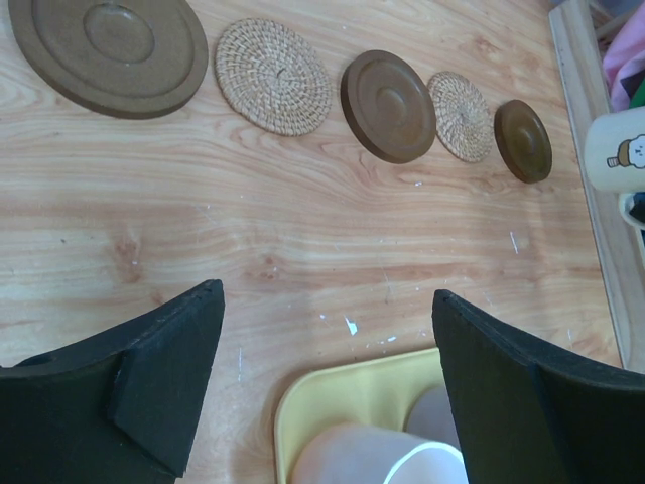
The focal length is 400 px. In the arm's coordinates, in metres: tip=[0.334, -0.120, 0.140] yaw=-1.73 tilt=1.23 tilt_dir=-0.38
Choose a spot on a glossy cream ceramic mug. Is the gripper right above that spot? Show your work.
Glossy cream ceramic mug: pixel (615, 145)
Going straight down, the gripper lands at: (222, 321)
Error right in the picture ≈ 0.317 m
Error up in the picture ≈ 0.178 m
Picture right, in the arm's axes = (cos(yaw), sin(yaw)) = (cos(-1.73), sin(-1.73)) = (-0.159, -0.987)
Picture up, in the arm's axes = (-sin(yaw), cos(yaw)) = (0.987, -0.159)
Move = error right × picture right + error up × picture up = 0.317 × (-0.159, -0.987) + 0.178 × (0.987, -0.159) = (0.125, -0.341) m
Target = tip + move = (0.334, -0.120) + (0.125, -0.341) = (0.459, -0.461) m
Length of the move = √(0.125² + (-0.341)²) = 0.363 m
Lined up (within 0.02 m)? 0.363 ≥ 0.02, so no
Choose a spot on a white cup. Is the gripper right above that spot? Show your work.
White cup: pixel (353, 454)
Going straight down, the gripper lands at: (222, 321)
Error right in the picture ≈ 0.068 m
Error up in the picture ≈ -0.074 m
Picture right, in the arm's axes = (cos(yaw), sin(yaw)) = (cos(-1.73), sin(-1.73)) = (-0.159, -0.987)
Picture up, in the arm's axes = (-sin(yaw), cos(yaw)) = (0.987, -0.159)
Move = error right × picture right + error up × picture up = 0.068 × (-0.159, -0.987) + (-0.074) × (0.987, -0.159) = (-0.084, -0.055) m
Target = tip + move = (0.334, -0.120) + (-0.084, -0.055) = (0.250, -0.175) m
Length of the move = √((-0.084)² + (-0.055)²) = 0.100 m
Lined up (within 0.02 m)? 0.100 ≥ 0.02, so no
